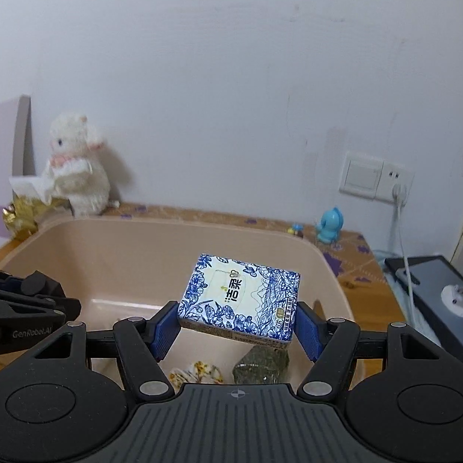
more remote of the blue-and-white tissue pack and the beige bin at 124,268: the beige bin
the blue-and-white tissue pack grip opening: 56 mm
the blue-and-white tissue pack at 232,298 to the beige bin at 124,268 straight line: 221 mm
